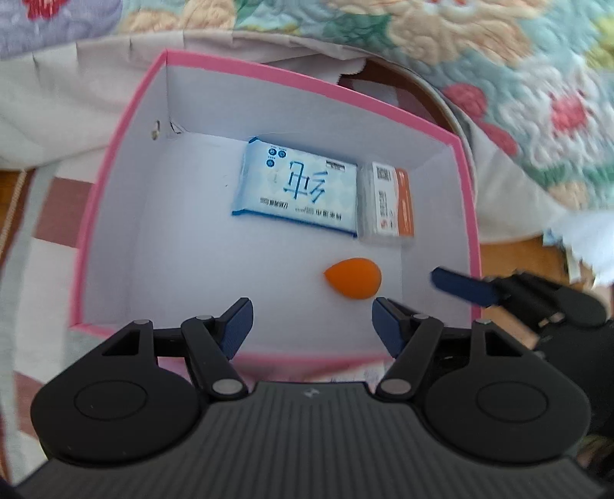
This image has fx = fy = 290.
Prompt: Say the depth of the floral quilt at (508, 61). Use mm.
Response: 132 mm.

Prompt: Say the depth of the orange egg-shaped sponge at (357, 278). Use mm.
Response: 239 mm.

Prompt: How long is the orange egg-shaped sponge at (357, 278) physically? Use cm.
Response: 4.9 cm.

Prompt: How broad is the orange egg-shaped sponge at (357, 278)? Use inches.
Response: 1.4 in.

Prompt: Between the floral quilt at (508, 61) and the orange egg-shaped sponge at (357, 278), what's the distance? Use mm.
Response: 212 mm.

